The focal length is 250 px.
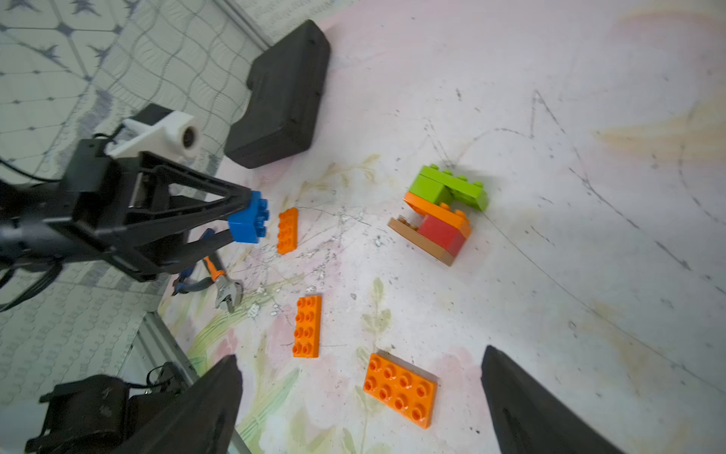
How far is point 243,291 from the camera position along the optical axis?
1.357 feet

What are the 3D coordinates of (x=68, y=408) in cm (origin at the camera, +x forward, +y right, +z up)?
(29.6, -34.0, -20.3)

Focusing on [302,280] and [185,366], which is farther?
[185,366]

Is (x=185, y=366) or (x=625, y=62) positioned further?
(x=185, y=366)

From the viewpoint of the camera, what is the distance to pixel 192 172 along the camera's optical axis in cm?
19.7

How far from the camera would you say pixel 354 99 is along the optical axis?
0.41 meters

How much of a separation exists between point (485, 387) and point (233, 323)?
0.40 meters

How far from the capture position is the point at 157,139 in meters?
0.23

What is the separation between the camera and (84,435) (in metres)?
0.29

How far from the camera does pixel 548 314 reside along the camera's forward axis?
18.9 cm

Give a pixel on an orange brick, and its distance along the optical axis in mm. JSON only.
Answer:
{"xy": [401, 389], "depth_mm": 221}

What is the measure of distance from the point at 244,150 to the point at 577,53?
1.524 ft

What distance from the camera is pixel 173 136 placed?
0.763ft

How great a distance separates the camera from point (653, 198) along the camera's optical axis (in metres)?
0.18

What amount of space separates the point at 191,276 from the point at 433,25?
0.61m

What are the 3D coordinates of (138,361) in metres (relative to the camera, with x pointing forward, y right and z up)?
(0.538, -0.468, -0.276)

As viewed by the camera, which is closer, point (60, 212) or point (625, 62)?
point (60, 212)

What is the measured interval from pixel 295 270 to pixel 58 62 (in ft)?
1.85
